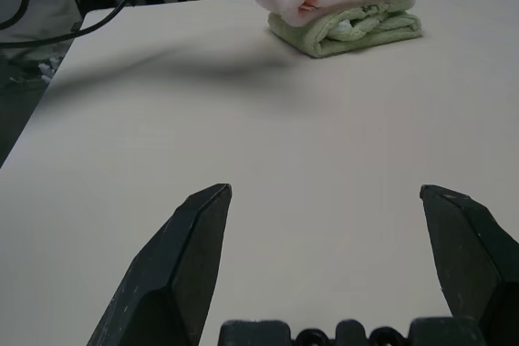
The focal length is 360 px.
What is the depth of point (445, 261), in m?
0.105
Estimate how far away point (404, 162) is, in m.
0.276
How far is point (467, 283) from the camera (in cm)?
9.1
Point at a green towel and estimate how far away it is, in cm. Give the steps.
Position in the image: (378, 23)
Endpoints: (281, 38), (416, 16)
Size in pixels = sqrt((416 - 281)**2 + (38 - 16)**2) = 137 px
Actual size ~ 18.2 cm
Depth = focal length * actual size / size in pixels = 360 * 18.2 / 137 = 47.8 cm
